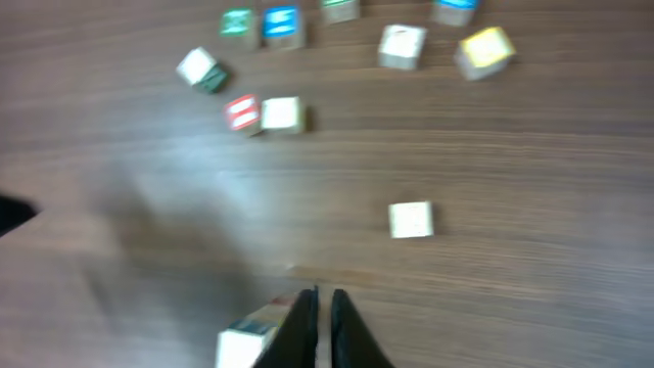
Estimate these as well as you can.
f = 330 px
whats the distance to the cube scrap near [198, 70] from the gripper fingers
Close to 33.0 cm.

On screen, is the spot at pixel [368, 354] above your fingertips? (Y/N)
N.

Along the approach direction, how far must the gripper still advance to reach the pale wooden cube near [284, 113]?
About 25.4 cm.

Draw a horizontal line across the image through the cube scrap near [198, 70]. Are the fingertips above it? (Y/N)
N.

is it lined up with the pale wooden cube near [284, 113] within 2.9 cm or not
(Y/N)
N

